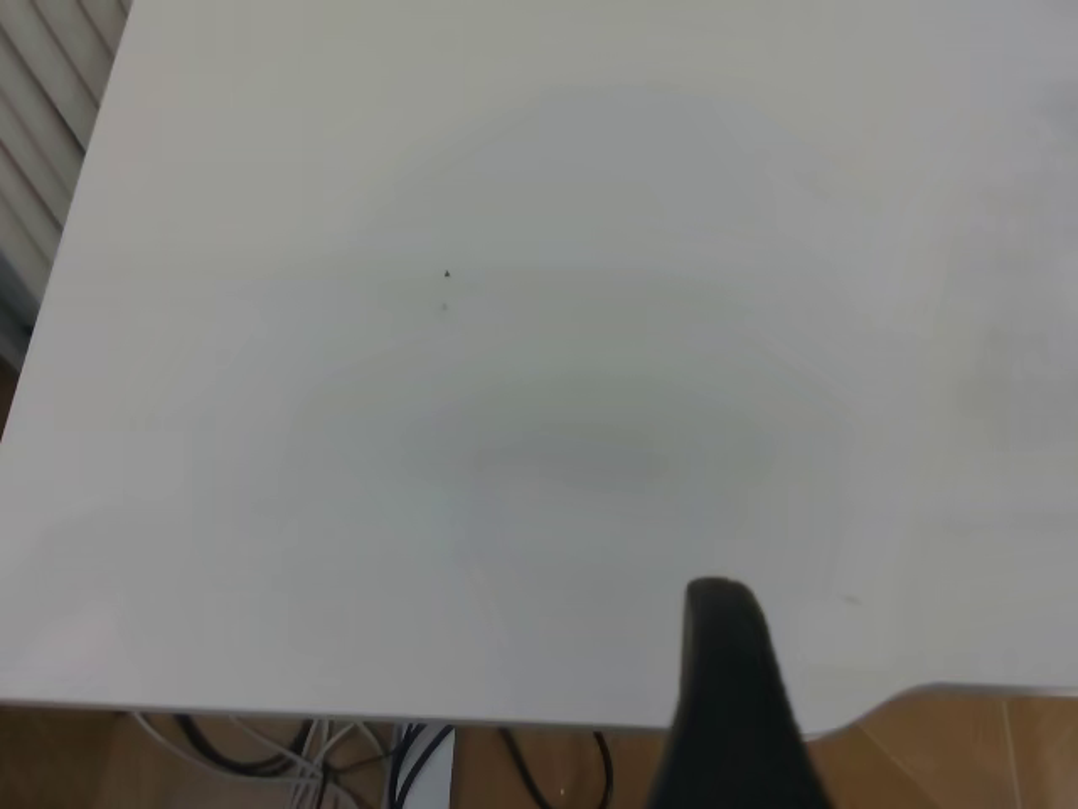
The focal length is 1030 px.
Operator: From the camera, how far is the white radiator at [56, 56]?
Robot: Close to 69.0cm.
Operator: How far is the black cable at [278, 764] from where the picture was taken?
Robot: That's 129.2cm.
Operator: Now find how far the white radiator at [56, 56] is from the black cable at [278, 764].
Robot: Close to 90.2cm.
